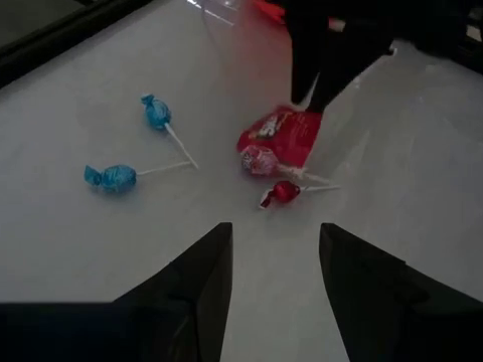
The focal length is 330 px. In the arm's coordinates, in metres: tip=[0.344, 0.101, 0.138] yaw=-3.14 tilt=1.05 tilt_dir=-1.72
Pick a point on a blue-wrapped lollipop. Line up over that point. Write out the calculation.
Blue-wrapped lollipop: at (158, 112)
Where the gripper would land: (216, 340)
Gap right in the picture ≈ -0.069 m
Gap up in the picture ≈ 0.178 m
Picture right, in the arm's axes = (cos(yaw), sin(yaw)) = (cos(-3.14), sin(-3.14)) = (-1.000, -0.002)
Picture up, in the arm's axes = (-sin(yaw), cos(yaw)) = (0.002, -1.000)
Move = gap right × picture right + gap up × picture up = -0.069 × (-1.000, -0.002) + 0.178 × (0.002, -1.000) = (0.069, -0.178) m
Target = tip + move = (0.344, 0.101) + (0.069, -0.178) = (0.413, -0.077) m
Distance to move = √(0.069² + (-0.178)²) = 0.191 m
Lined up before the move (within 0.02 m)? 0.191 ≥ 0.02, so no
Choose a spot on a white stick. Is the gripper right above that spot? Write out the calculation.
White stick: at (169, 129)
Where the gripper would land: (216, 340)
Gap right in the picture ≈ -0.058 m
Gap up in the picture ≈ 0.173 m
Picture right, in the arm's axes = (cos(yaw), sin(yaw)) = (cos(-3.14), sin(-3.14)) = (-1.000, -0.002)
Picture up, in the arm's axes = (-sin(yaw), cos(yaw)) = (0.002, -1.000)
Move = gap right × picture right + gap up × picture up = -0.058 × (-1.000, -0.002) + 0.173 × (0.002, -1.000) = (0.058, -0.173) m
Target = tip + move = (0.344, 0.101) + (0.058, -0.173) = (0.402, -0.072) m
Distance to move = √(0.058² + (-0.173)²) = 0.182 m
Lined up (within 0.02 m)? 0.182 ≥ 0.02, so no
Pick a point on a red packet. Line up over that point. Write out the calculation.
Red packet: at (283, 132)
Where the gripper would land: (216, 340)
Gap right in the picture ≈ 0.041 m
Gap up in the picture ≈ 0.164 m
Picture right, in the arm's axes = (cos(yaw), sin(yaw)) = (cos(-3.14), sin(-3.14)) = (-1.000, -0.002)
Picture up, in the arm's axes = (-sin(yaw), cos(yaw)) = (0.002, -1.000)
Move = gap right × picture right + gap up × picture up = 0.041 × (-1.000, -0.002) + 0.164 × (0.002, -1.000) = (-0.041, -0.164) m
Target = tip + move = (0.344, 0.101) + (-0.041, -0.164) = (0.303, -0.063) m
Distance to move = √((-0.041)² + (-0.164)²) = 0.169 m
Lined up before the move (within 0.02 m)? 0.169 ≥ 0.02, so no
